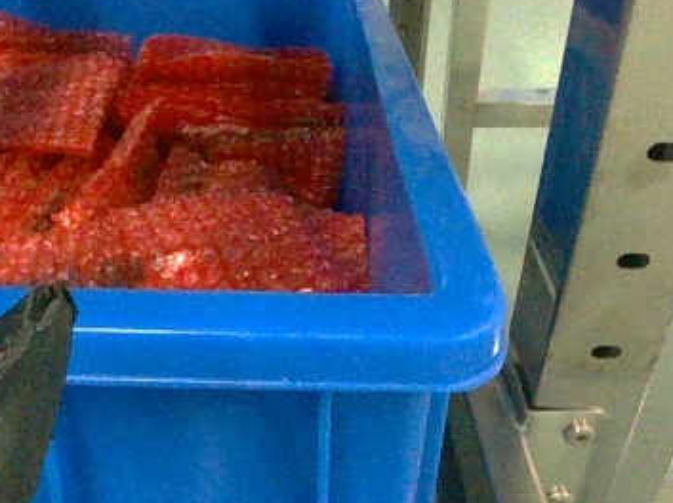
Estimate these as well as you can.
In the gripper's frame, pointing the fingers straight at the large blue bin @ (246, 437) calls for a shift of 0.025 m to the left and 0.088 m down.
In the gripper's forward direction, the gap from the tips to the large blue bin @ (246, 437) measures 0.050 m.
